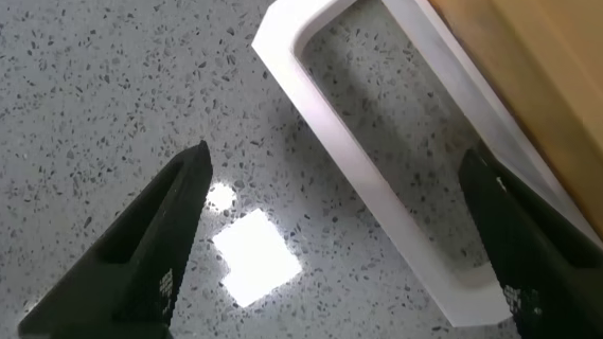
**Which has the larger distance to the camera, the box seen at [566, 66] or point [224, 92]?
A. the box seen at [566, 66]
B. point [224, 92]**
B.

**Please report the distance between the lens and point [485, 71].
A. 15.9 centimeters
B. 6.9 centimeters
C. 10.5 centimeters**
C.

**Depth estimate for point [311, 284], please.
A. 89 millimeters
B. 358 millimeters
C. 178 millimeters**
C.

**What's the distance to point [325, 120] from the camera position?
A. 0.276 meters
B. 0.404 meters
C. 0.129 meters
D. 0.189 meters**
C.

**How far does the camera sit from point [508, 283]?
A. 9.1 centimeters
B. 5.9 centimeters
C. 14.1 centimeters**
A.

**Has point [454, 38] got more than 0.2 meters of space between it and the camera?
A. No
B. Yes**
A.

